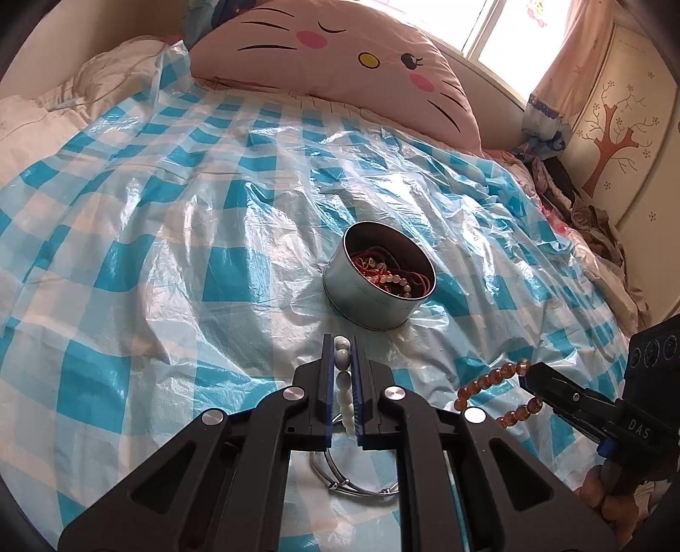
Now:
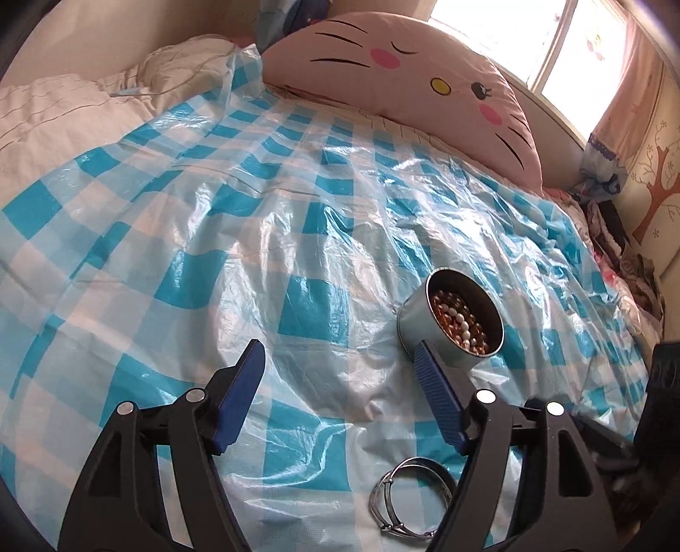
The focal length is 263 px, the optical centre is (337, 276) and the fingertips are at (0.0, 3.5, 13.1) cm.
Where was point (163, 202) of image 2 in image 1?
[97, 201]
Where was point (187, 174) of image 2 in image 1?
[118, 172]
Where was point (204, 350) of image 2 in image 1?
[136, 324]
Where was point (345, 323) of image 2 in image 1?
[265, 284]
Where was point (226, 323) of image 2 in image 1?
[153, 296]
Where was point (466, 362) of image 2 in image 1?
[398, 309]
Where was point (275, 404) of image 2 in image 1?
[201, 365]
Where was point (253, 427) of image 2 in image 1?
[180, 387]
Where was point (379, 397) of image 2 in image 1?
[306, 351]
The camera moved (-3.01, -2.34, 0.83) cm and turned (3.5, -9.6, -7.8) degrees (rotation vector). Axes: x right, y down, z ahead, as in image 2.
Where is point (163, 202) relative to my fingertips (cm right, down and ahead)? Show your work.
In image 1: (97, 201)
Lens distortion: too large to triangulate
Depth ≈ 21.6 cm
Right of the camera ≈ -17.7 cm
Down from the camera ≈ -7.5 cm
From the fingertips = (right, down, depth) − fingertips = (-17.7, -7.5, 21.6) − (0.0, 3.5, 13.1) = (-17.7, -11.0, 8.5) cm
If I closed now, would that point be between the fingertips? no
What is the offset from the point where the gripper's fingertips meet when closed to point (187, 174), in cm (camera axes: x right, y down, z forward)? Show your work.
In image 1: (118, 172)
Lens distortion: too large to triangulate
Depth ≈ 25.5 cm
Right of the camera ≈ -17.6 cm
Down from the camera ≈ -12.0 cm
From the fingertips = (right, down, depth) − fingertips = (-17.6, -12.0, 25.5) − (0.0, 3.5, 13.1) = (-17.6, -15.5, 12.4) cm
If I closed now, would that point be between the fingertips? no
